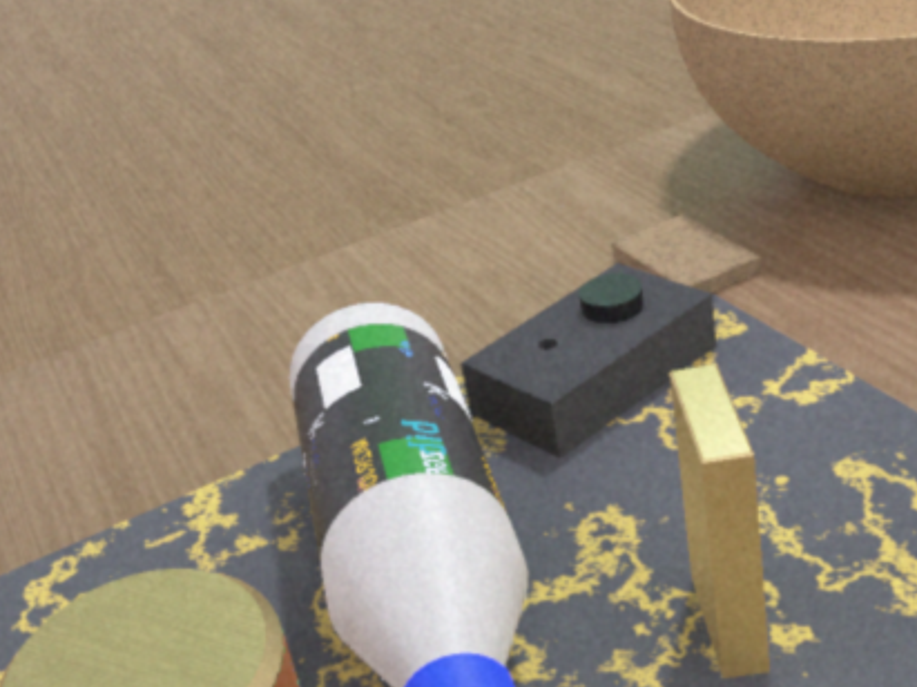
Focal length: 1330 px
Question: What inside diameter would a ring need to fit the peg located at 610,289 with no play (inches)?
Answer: 1

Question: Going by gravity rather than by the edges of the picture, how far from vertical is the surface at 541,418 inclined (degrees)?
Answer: 0

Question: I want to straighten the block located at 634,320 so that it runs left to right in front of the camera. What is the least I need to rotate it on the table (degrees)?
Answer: 43

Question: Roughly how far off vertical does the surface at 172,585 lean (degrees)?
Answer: 90

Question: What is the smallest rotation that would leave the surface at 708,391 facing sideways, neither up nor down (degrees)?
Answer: 90

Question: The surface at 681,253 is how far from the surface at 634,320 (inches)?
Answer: 3

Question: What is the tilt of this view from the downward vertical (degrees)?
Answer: 59

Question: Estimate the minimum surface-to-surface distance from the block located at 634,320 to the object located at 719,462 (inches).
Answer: 3

